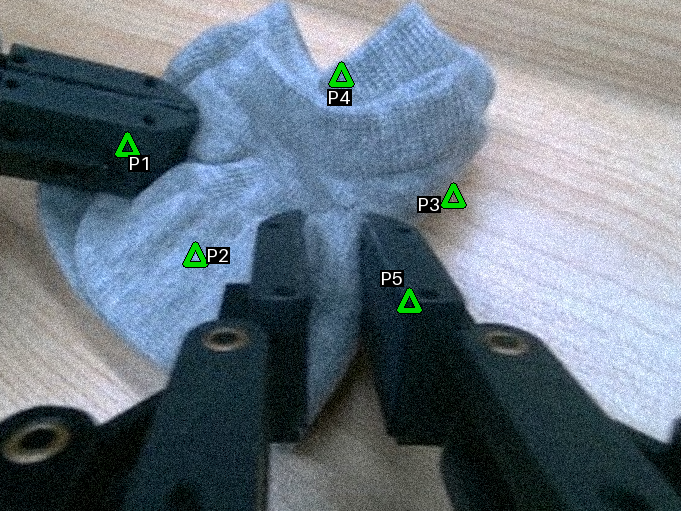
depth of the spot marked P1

4.2 in

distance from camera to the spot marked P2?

3.8 in

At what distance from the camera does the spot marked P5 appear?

2.8 in

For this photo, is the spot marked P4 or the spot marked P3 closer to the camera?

the spot marked P4

